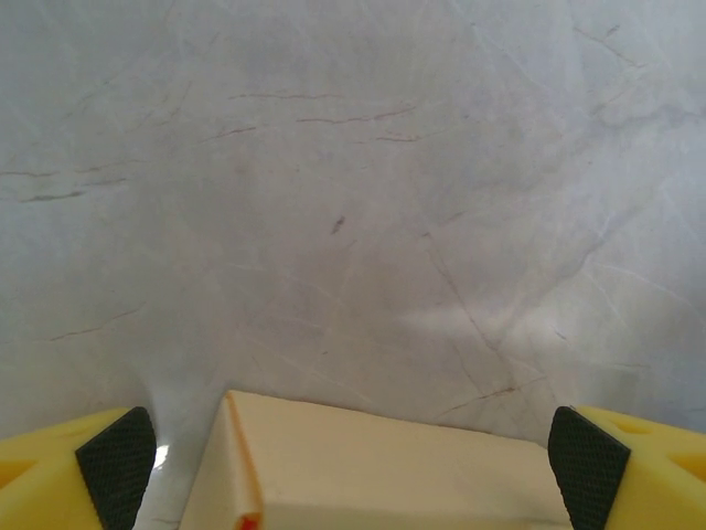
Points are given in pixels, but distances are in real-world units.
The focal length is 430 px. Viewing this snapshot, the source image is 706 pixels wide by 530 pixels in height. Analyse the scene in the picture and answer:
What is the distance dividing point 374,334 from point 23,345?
75mm

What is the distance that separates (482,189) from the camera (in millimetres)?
113

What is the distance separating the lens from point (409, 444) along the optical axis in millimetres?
106

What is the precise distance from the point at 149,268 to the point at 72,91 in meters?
0.035

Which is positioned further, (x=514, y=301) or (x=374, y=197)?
(x=514, y=301)

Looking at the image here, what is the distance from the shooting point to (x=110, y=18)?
0.256 feet

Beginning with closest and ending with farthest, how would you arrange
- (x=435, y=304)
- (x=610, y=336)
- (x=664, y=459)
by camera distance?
(x=664, y=459) < (x=435, y=304) < (x=610, y=336)

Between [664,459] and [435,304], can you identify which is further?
[435,304]

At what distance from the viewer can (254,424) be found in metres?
0.089

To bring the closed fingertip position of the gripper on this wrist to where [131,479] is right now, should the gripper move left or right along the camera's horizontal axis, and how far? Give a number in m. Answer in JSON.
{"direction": "left", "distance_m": 0.043}

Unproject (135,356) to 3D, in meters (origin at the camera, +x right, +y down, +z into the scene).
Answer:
(-0.045, 0.019, 0.091)

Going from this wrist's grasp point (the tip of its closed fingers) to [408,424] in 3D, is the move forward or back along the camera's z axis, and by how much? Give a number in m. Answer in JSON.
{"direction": "forward", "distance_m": 0.025}

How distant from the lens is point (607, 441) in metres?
0.073

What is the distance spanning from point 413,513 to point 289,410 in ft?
0.115

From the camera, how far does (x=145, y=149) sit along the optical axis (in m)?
0.084

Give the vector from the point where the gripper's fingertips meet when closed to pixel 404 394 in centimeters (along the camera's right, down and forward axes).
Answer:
(1.5, 0.0, 2.5)

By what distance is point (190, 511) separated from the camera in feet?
0.317

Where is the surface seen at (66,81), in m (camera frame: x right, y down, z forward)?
(-0.051, -0.034, 0.078)

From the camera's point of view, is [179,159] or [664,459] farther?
[179,159]

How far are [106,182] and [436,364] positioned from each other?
9.1 cm

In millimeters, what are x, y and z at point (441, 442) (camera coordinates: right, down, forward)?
(25, 46, 113)

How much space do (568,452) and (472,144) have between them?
0.073 metres

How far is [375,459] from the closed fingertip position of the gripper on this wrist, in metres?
0.008

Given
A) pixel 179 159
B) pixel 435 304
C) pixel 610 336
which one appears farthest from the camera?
pixel 610 336

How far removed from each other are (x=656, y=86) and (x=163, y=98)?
0.136 meters

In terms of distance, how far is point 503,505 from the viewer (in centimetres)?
9.5

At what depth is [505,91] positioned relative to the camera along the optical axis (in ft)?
0.359
